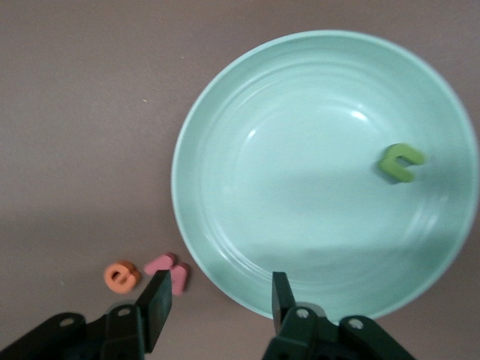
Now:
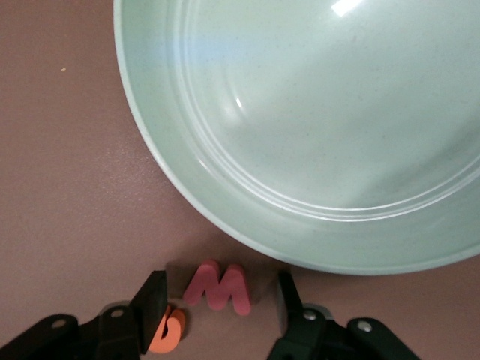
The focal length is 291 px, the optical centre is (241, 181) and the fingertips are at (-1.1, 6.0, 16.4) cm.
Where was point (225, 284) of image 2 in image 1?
[172, 272]
